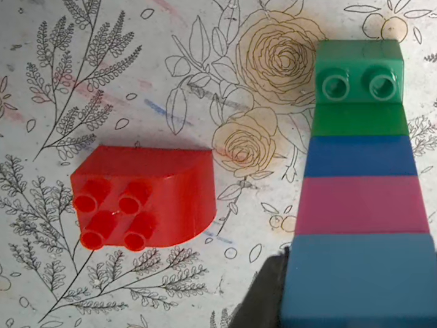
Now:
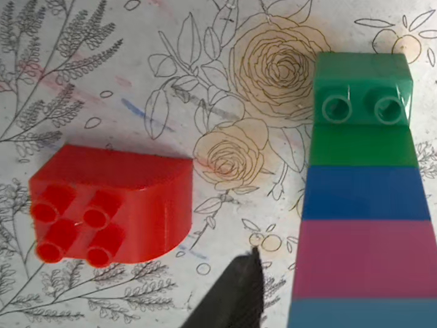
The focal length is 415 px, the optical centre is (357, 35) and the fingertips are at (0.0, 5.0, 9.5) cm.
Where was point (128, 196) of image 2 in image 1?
[156, 183]
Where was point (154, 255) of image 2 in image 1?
[184, 238]
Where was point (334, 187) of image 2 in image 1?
[333, 156]
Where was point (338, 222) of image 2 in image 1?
[335, 179]
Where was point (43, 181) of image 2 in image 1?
[82, 176]
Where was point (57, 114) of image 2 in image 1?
[91, 119]
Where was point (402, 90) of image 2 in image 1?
[394, 69]
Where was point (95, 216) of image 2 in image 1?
[129, 203]
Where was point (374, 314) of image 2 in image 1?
[367, 254]
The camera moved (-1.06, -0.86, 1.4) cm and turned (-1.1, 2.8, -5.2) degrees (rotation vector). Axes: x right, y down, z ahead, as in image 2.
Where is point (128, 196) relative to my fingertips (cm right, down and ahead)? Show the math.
Match in image 1: (156, 183)
Lens distortion: small
Corrected for the turn = (156, 183) rotated by (1.1, -2.8, 5.2) degrees = (119, 158)
Shift in y = 158 - 196 = -38 px
Pixels from centre = 158 - 35 = 123 px
Depth = (focal length * move down - pixels from centre * move ahead) / shift = (415 * (-0.86) - 123 * 1.4) / (-38) = (-356.9 - 172.2) / (-38) = -529.1 / (-38) = 13.9 cm
Right of the camera ~ -7.7 cm
Down from the camera ~ 5.1 cm
Offset = (right, down, depth) - fingertips = (-7.7, 5.1, 13.9) - (0.0, 5.0, 9.5) = (-7.7, 0.1, 4.4) cm
Would the fingertips close on that exact spot? no
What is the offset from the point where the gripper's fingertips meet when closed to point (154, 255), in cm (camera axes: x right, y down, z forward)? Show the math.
Match in image 1: (184, 238)
Lens distortion: small
Corrected for the turn = (184, 238) rotated by (1.1, -2.8, 5.2) degrees = (144, 215)
Shift in y = 215 - 255 = -40 px
Pixels from centre = 215 - 35 = 180 px
Depth = (focal length * move down - pixels from centre * move ahead) / shift = (415 * (-0.86) - 180 * 1.4) / (-40) = (-356.9 - 252) / (-40) = -608.9 / (-40) = 15.2 cm
Right of the camera ~ -7.5 cm
Down from the camera ~ 7.6 cm
Offset = (right, down, depth) - fingertips = (-7.5, 7.6, 15.2) - (0.0, 5.0, 9.5) = (-7.5, 2.6, 5.7) cm
Would the fingertips close on that exact spot? no
